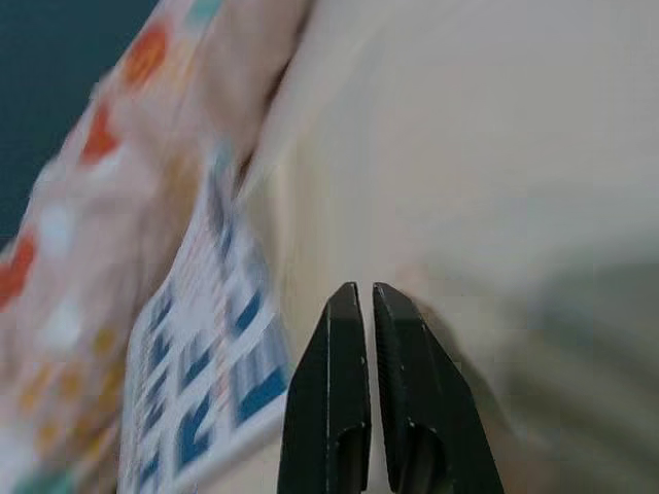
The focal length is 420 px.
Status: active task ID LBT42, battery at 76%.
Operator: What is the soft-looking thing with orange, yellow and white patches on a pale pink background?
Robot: Patterned fabric
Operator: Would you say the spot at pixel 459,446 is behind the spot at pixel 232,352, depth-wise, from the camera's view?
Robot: no
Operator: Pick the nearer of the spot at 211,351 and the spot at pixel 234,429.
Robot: the spot at pixel 234,429
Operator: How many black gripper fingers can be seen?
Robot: There are two black gripper fingers.
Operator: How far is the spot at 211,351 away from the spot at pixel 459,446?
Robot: ~5.2 in
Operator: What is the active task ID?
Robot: LBT42
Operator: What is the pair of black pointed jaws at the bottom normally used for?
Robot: Gripping and picking things up
